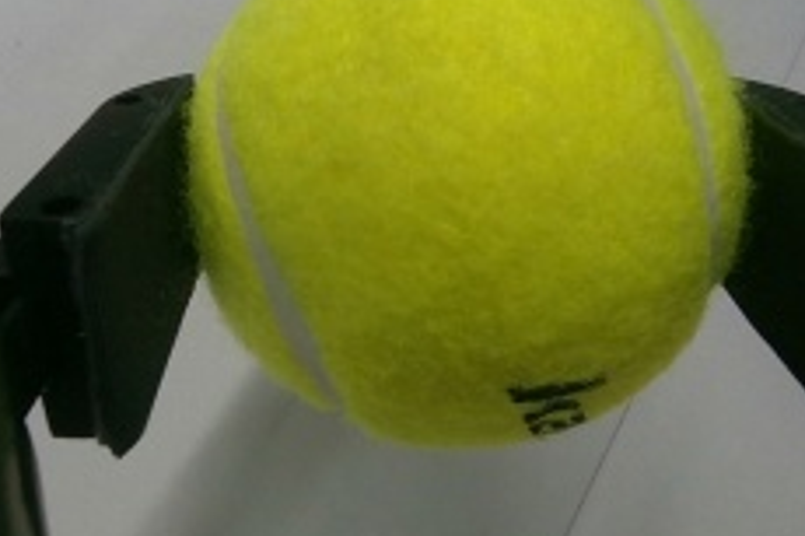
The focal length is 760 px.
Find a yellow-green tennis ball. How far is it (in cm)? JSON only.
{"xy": [470, 134], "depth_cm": 7.5}
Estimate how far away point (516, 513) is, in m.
0.147
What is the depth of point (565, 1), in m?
0.079
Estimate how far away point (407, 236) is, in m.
0.077
